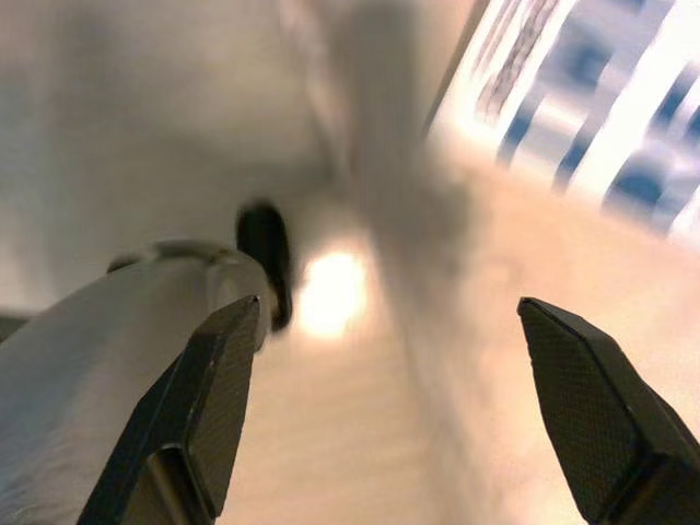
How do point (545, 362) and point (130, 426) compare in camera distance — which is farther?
point (545, 362)

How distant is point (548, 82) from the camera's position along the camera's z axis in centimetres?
17.3

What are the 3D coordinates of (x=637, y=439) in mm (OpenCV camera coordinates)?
(45, 29, 69)

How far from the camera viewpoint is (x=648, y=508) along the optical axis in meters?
0.069

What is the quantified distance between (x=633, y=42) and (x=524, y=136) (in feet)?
0.165

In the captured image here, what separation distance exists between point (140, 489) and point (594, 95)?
193 millimetres

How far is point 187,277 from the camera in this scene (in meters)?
0.243

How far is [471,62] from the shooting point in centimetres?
17.8

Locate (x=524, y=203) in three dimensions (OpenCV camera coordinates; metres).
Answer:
(0.074, -0.023, 0.187)

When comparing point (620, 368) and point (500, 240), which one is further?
point (500, 240)

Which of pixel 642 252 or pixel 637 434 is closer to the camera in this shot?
pixel 637 434

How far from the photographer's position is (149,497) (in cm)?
6.5

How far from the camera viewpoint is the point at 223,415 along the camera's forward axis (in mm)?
83

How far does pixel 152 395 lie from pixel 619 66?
19.2 centimetres

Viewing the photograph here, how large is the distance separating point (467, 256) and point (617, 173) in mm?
70

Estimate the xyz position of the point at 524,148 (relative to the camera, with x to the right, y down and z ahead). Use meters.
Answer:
(0.072, -0.045, 0.181)

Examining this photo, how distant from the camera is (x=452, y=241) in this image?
207 millimetres

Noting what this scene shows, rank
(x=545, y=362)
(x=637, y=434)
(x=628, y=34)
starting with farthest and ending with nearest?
1. (x=628, y=34)
2. (x=545, y=362)
3. (x=637, y=434)

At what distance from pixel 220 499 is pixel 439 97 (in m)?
0.168

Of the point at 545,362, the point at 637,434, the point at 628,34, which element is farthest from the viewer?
the point at 628,34

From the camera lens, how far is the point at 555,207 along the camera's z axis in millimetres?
187

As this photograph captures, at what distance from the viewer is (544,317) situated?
0.327 ft

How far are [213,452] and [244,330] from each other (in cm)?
2.8
